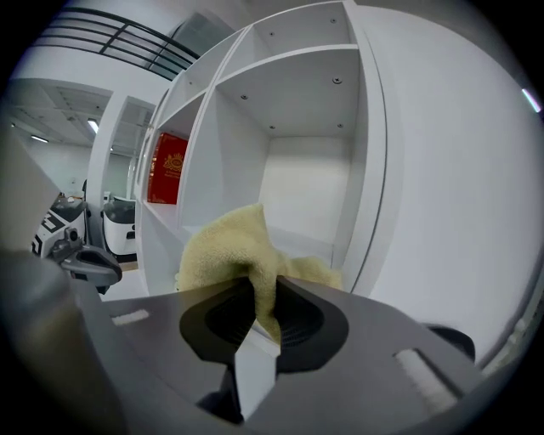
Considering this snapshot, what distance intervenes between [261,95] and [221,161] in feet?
0.532

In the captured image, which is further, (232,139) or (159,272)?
(159,272)

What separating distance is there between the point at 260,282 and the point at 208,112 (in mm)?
292

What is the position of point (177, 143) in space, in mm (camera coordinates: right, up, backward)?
(-373, 289, -409)

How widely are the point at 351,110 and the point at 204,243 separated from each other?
0.316 metres

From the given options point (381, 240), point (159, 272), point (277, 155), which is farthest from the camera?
point (159, 272)

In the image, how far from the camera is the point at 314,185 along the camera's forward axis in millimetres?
332

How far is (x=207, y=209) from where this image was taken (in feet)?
0.854

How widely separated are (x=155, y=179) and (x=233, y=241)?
53.2 centimetres

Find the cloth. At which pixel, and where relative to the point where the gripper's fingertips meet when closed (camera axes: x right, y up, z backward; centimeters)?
(229, 251), offset (-2.0, 2.9, 2.6)

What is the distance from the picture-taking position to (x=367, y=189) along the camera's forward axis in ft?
0.270

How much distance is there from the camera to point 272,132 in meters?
0.358

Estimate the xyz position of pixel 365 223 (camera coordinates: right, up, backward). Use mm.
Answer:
(72, -7, -83)

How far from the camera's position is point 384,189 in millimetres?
78

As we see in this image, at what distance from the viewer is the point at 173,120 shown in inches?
12.35

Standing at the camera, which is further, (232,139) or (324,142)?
(324,142)

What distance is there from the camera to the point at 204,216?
25.6 centimetres

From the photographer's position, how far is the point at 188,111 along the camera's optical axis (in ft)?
0.896
